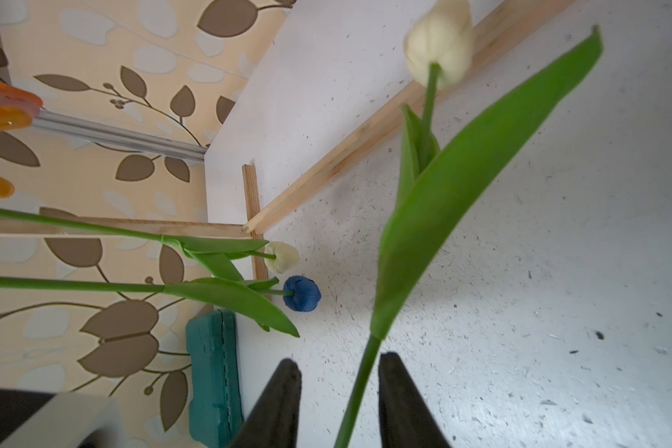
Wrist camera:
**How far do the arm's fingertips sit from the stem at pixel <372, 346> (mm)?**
17

